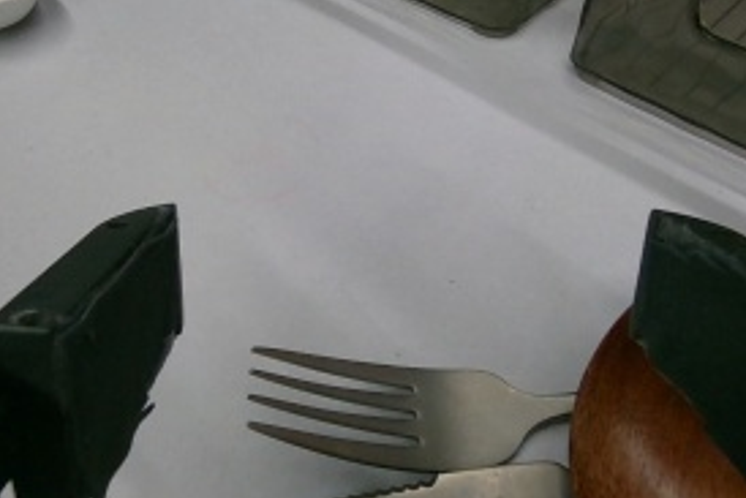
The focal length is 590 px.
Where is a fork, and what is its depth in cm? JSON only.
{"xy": [461, 423], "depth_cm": 13.1}
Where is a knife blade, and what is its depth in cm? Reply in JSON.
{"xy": [518, 491], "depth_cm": 12.1}
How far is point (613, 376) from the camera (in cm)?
11.7
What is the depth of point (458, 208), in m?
0.174
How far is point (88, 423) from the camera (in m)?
0.063
